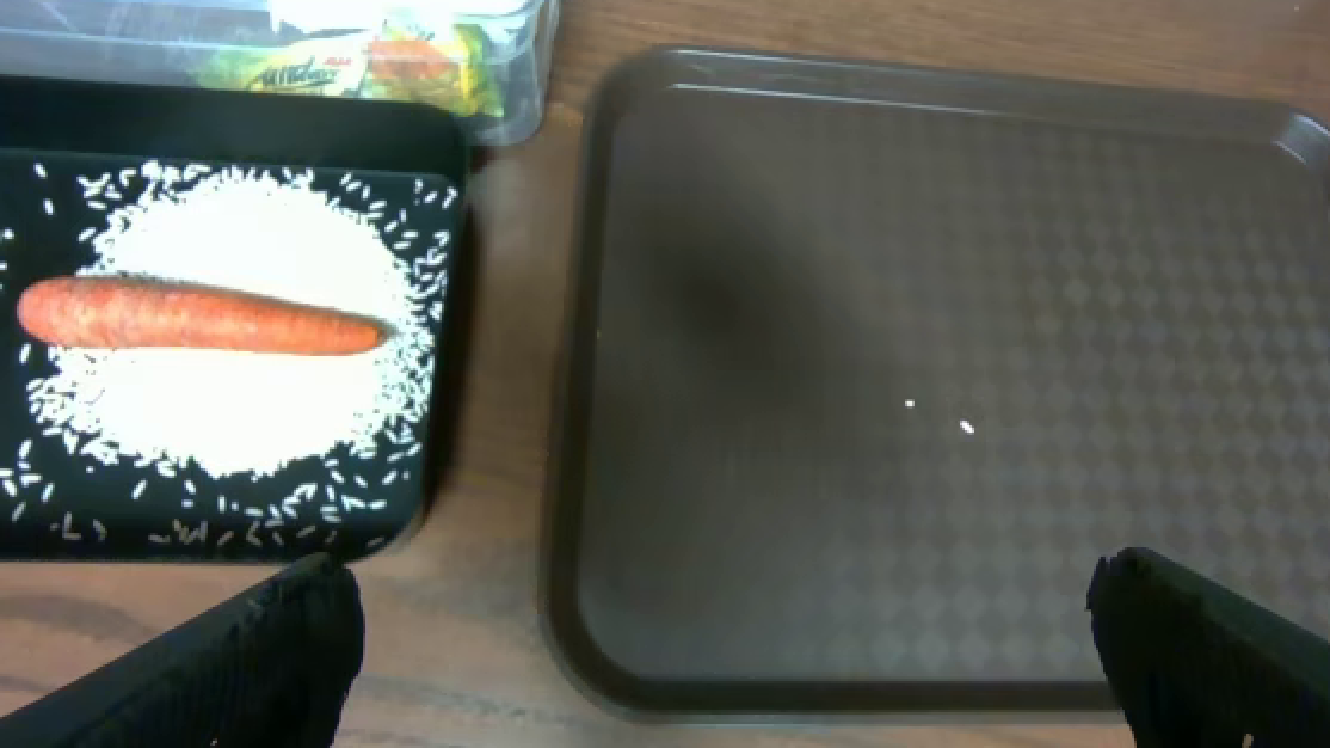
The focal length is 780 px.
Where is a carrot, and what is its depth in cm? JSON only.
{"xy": [77, 309], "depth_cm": 29.3}
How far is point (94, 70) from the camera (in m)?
0.313
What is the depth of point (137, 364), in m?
0.310
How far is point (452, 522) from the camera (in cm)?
30.4
